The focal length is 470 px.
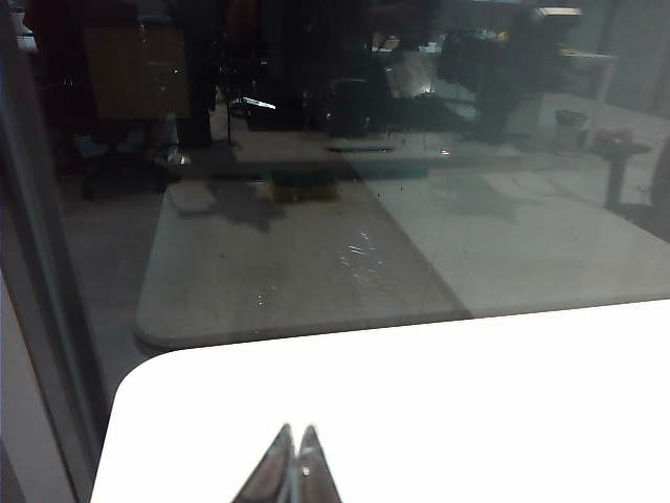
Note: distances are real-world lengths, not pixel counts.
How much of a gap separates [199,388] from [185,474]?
0.265 feet

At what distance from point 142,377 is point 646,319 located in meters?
0.500

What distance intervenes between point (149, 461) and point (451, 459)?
20.7cm

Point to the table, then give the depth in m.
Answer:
(440, 398), 0.387 m

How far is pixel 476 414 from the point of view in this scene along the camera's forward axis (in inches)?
14.76

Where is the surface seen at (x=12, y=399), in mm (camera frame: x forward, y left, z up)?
(347, 242, -107)

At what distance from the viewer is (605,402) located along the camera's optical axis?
0.392m

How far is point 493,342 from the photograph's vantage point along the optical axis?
0.460 m

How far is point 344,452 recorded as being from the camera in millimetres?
337

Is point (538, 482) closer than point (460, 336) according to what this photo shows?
Yes

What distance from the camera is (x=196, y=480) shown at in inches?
12.24

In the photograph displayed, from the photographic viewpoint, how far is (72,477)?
39.3cm

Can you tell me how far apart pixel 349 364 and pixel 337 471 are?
10.9 centimetres

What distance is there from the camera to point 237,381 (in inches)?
15.50

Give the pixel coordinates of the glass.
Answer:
(315, 241)

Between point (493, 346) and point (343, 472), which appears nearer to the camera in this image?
point (343, 472)

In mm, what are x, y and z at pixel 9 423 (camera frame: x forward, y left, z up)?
(355, 249, -128)

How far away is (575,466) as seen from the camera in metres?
0.334
